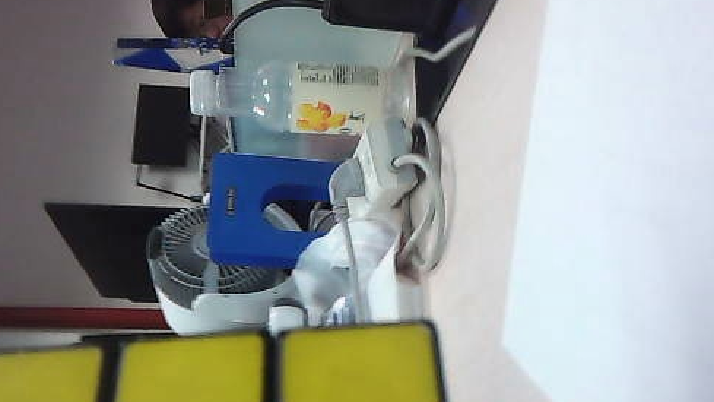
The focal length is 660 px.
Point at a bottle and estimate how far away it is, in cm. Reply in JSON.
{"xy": [300, 98], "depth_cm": 60.4}
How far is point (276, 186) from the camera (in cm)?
82.5
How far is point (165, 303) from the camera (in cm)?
98.4
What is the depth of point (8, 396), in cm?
7.6
